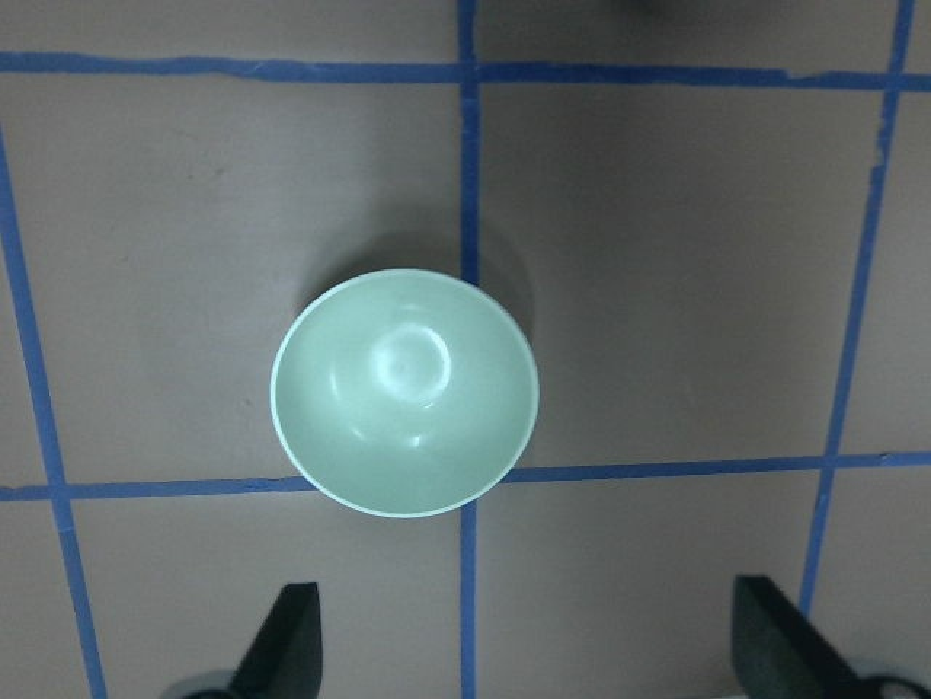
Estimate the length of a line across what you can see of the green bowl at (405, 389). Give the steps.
Physical size ≈ 13.5 cm
Edge pixels: (271, 393), (537, 393)
Size in the image = 537 - 271 = 266 px
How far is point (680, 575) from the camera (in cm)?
46.3
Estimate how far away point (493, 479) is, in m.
0.36
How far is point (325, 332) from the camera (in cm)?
35.3
